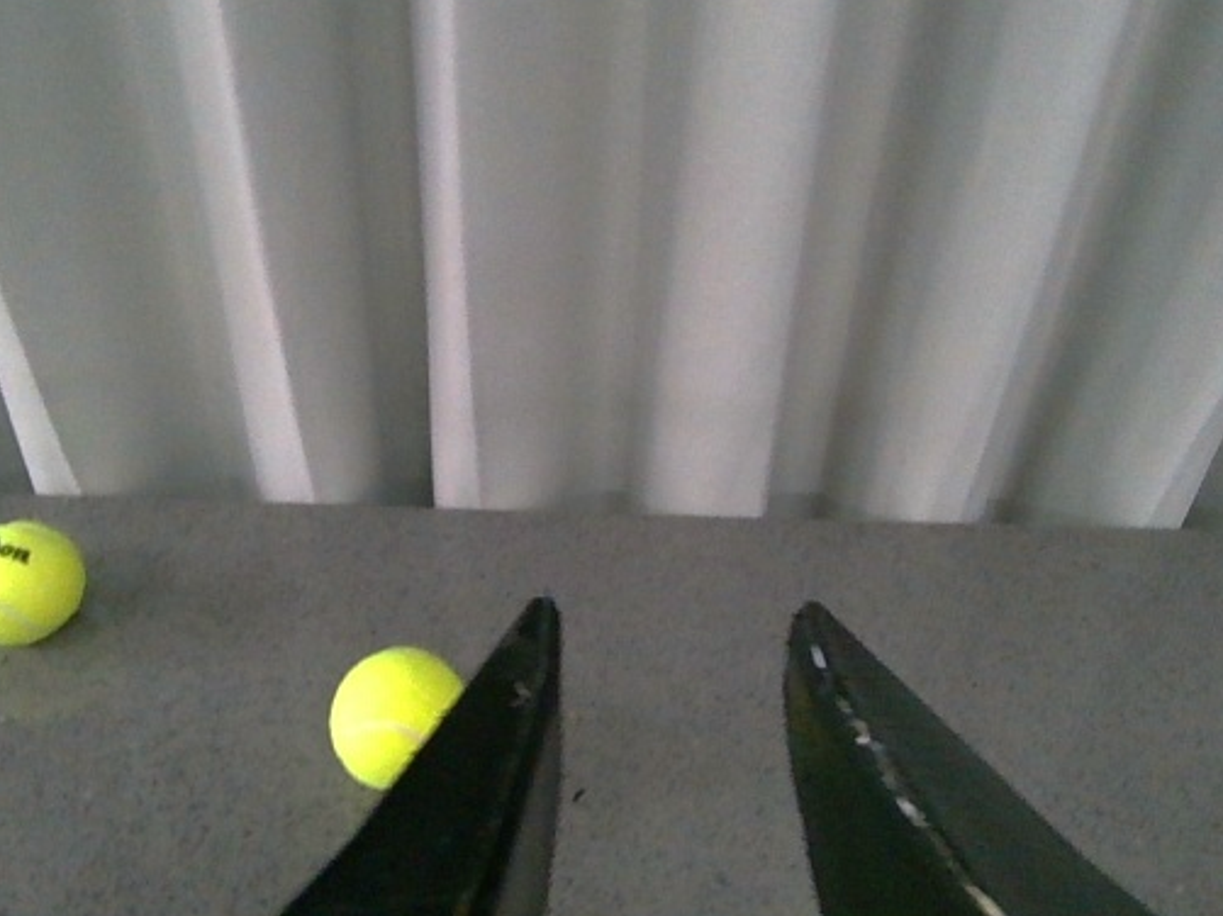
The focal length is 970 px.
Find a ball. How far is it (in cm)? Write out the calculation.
Location: (398, 690)
Endpoints: (343, 763), (428, 653)
Apparent span = √((428 - 343)² + (763 - 653)²) = 139 px
Actual span ≈ 6.4 cm
Distance from the camera = focal length × actual span / apparent span = 970 × 6.4 / 139 = 44.7 cm
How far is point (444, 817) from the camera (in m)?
0.068
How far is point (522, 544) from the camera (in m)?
0.651
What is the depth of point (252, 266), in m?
0.576
